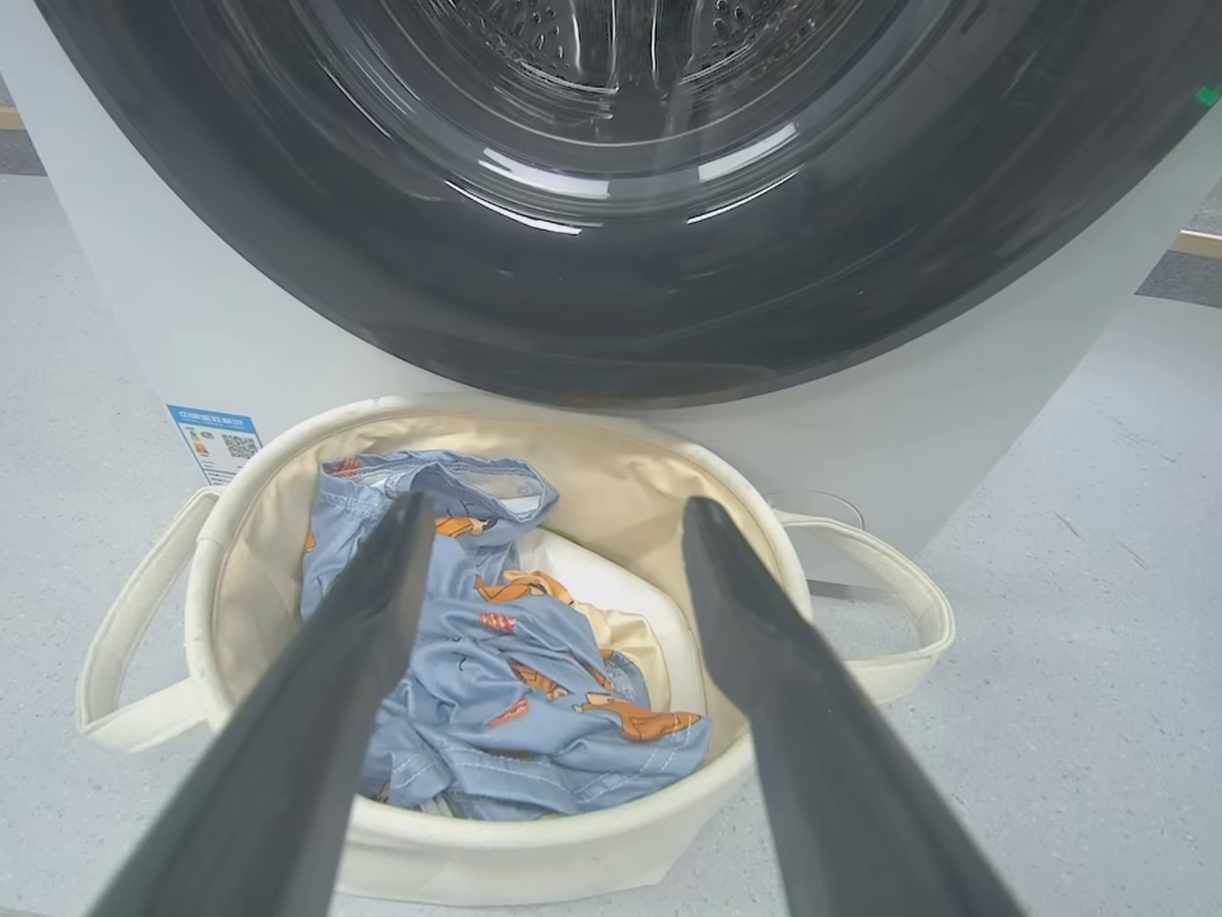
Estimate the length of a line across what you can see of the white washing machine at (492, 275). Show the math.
Real span ≈ 58.4 cm
Endpoints: (97, 275), (1144, 275)
Span in the image = 1144 - 97 = 1047 px
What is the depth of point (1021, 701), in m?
0.50
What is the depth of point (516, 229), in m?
0.32
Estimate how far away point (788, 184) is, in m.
0.29
